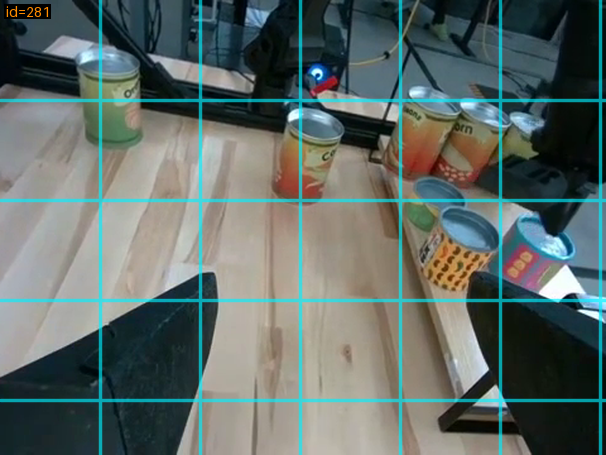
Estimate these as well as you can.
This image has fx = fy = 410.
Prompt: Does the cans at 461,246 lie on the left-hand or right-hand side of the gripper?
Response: right

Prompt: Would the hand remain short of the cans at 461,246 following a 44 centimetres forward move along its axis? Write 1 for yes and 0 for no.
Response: 0

